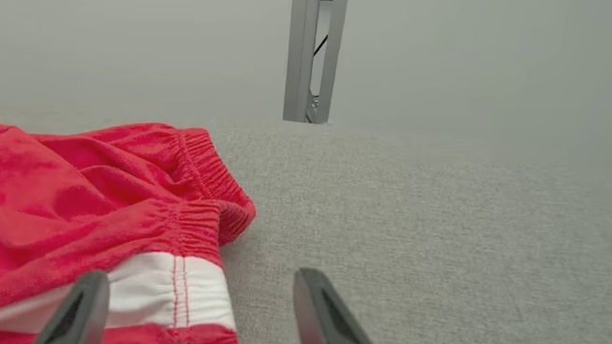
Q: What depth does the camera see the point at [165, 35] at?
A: 63.9cm
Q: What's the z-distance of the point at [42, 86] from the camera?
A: 68.2cm
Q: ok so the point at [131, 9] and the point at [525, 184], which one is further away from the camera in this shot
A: the point at [131, 9]
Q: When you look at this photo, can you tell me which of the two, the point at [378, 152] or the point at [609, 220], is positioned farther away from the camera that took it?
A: the point at [378, 152]
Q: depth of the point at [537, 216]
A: 29.7cm
